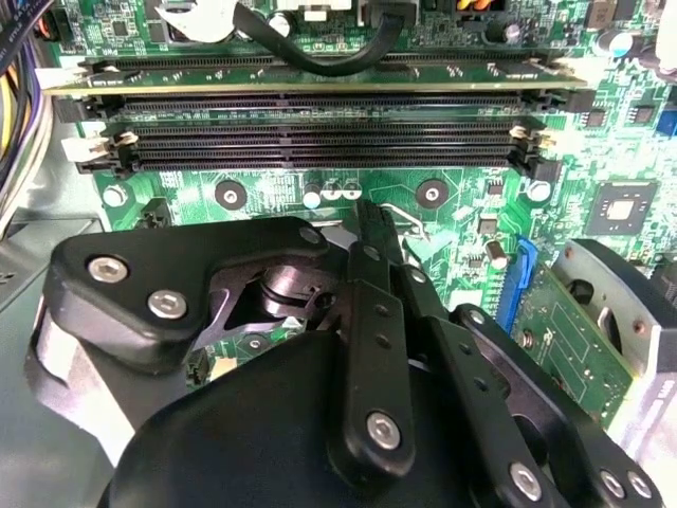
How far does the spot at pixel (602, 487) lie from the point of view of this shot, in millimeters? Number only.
76
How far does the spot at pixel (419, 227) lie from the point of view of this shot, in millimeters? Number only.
164
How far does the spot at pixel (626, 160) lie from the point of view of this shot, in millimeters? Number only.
148
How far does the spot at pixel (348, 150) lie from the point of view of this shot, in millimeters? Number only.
142
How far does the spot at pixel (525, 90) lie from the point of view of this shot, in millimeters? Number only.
129
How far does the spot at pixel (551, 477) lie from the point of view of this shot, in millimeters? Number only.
88
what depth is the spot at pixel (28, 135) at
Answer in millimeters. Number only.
134
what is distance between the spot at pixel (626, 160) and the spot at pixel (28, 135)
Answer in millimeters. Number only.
204
